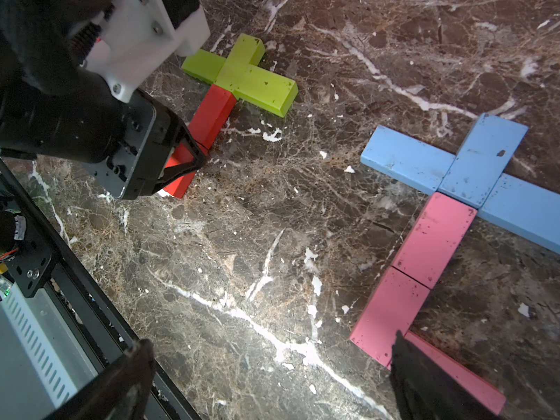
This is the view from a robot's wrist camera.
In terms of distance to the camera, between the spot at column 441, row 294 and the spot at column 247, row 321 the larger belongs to the spot at column 247, row 321.
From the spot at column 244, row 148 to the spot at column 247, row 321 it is 6 in.
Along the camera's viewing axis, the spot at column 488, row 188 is 7 in out.
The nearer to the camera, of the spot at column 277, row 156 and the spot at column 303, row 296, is the spot at column 303, row 296.
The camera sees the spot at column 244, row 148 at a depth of 10 in.
